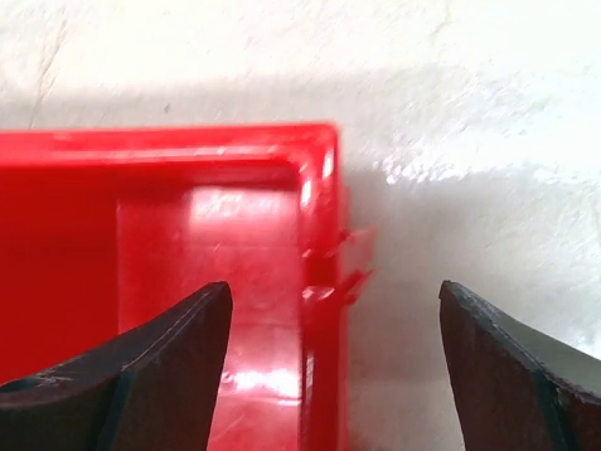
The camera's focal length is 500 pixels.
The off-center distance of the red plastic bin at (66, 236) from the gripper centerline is 9.8 cm left.
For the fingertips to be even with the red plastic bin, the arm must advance 3.3 cm.
